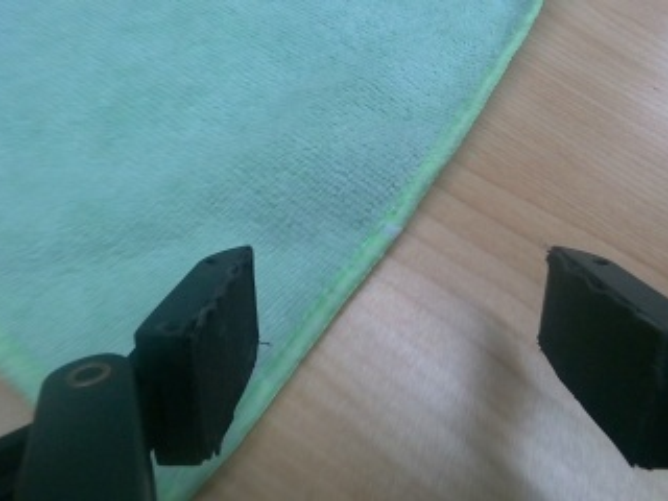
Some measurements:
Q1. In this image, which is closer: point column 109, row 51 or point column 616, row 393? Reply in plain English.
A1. Point column 616, row 393.

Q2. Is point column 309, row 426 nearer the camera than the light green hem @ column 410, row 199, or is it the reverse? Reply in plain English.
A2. Should be point column 309, row 426.

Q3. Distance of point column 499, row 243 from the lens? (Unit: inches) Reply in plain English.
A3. About 5.1 inches.

